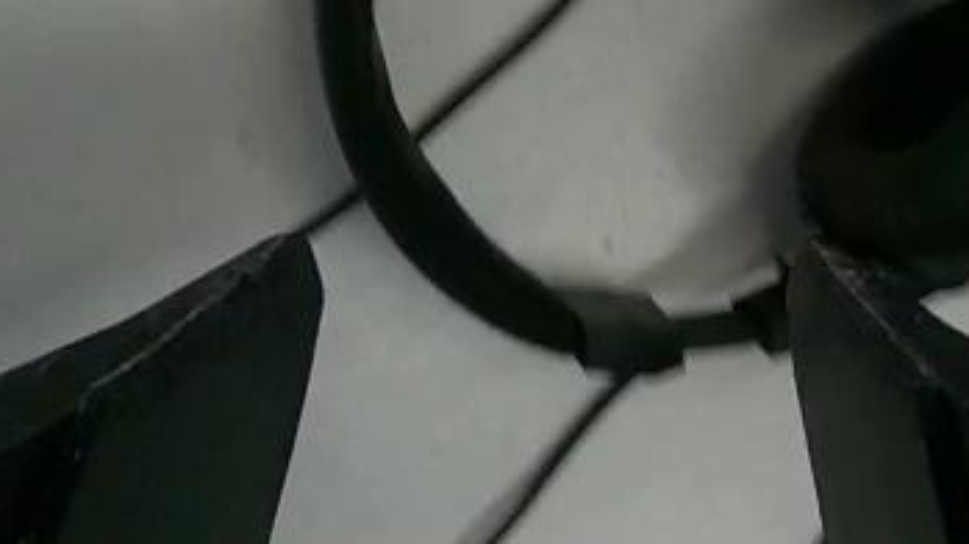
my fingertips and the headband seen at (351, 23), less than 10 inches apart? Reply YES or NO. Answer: YES
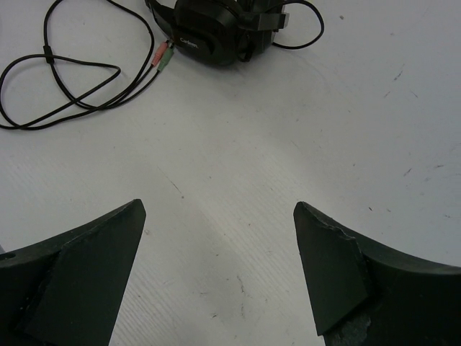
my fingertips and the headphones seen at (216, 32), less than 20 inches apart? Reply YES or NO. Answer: YES
